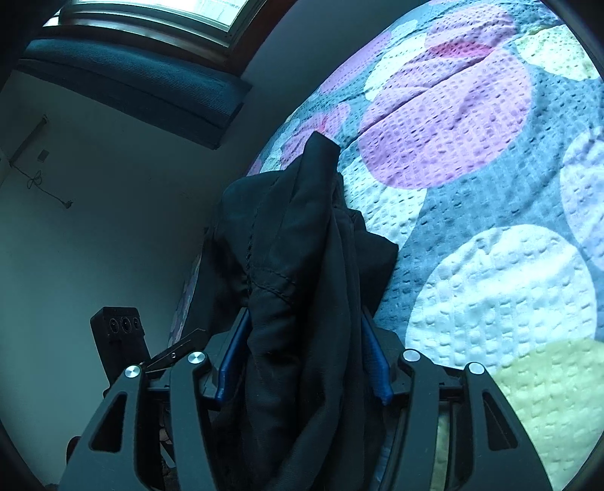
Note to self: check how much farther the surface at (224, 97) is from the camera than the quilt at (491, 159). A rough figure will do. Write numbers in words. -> eighteen inches
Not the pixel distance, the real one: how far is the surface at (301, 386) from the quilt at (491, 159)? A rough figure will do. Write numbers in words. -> six inches
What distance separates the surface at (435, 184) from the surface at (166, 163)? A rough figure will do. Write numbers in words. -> forty-seven inches
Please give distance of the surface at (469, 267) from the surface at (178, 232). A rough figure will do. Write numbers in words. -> fifty-one inches
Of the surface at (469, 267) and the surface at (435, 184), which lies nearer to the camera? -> the surface at (469, 267)
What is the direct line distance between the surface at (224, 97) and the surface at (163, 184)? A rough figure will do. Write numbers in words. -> thirty-one inches
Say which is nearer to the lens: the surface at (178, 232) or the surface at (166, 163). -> the surface at (166, 163)
